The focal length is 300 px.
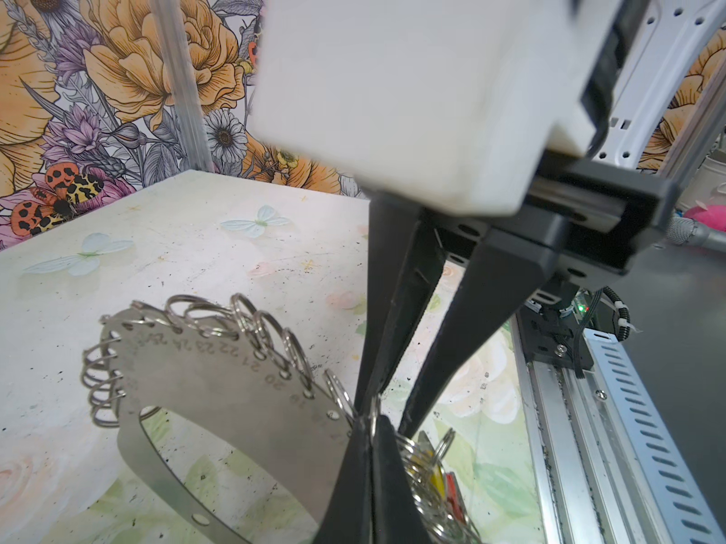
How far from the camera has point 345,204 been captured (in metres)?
0.627

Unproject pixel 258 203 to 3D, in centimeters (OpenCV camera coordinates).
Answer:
(-20.7, -12.9, 61.5)

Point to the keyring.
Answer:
(231,376)

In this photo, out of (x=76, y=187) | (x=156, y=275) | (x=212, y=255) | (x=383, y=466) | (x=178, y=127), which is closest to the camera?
(x=383, y=466)

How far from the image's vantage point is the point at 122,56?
590 millimetres

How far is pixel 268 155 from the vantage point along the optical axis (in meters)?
0.757

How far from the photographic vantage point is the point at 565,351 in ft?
1.093

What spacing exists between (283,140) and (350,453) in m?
0.071

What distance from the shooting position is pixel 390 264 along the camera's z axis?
10.4cm

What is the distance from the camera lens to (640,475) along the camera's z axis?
0.251 meters

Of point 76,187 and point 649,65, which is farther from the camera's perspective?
point 76,187

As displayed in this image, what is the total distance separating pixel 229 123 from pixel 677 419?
0.904m

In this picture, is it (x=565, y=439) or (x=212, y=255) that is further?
(x=212, y=255)

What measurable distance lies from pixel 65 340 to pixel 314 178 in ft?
1.771

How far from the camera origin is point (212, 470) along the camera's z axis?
24.4cm

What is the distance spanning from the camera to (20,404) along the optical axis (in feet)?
0.920

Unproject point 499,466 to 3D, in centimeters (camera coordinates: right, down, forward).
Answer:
(11.3, 15.0, 25.3)

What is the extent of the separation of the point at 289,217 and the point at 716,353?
63.0 centimetres
